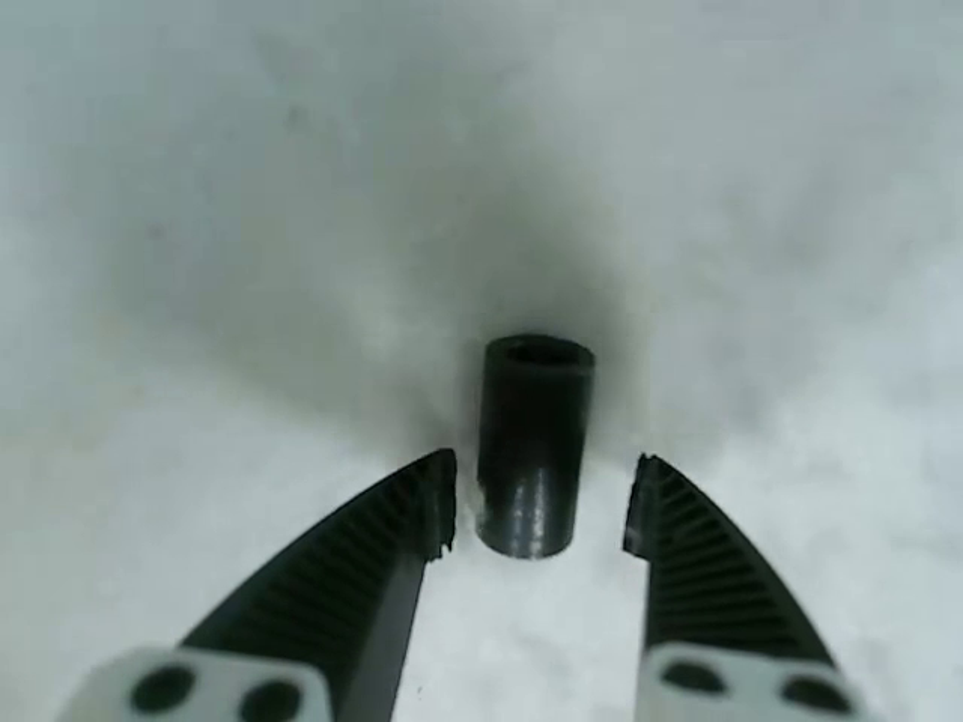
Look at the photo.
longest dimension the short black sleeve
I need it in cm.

3.8

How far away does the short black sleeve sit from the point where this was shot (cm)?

10.8

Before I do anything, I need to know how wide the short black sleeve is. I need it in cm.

1.7

